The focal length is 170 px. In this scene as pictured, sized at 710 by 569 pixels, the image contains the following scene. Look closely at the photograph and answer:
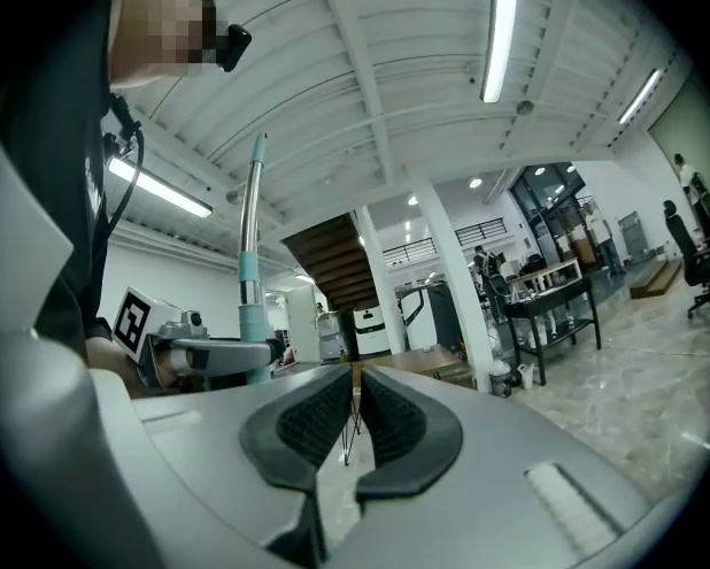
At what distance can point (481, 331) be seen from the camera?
4.924 ft

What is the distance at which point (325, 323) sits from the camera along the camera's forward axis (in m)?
3.123

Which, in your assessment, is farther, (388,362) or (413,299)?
(413,299)

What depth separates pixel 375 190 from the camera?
2021 millimetres

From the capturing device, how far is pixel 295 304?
422.6 cm

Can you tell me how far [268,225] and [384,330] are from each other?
2.452 m

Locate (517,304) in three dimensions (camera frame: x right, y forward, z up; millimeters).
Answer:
(1583, 1313, -202)

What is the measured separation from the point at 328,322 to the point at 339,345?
464 mm

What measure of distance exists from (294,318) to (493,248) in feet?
26.461

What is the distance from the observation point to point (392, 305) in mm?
2210

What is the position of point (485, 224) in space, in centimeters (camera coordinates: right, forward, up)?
(564.7, 620.0, 256.5)

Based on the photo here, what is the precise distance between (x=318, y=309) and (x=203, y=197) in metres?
3.226

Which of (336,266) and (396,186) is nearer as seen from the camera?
(396,186)

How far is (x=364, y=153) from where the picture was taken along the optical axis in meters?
1.675

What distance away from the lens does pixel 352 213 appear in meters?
2.582

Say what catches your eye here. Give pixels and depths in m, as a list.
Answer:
- pole (251, 292): 0.177 m

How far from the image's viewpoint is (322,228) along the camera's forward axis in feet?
8.957

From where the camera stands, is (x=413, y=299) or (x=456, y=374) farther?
(x=413, y=299)
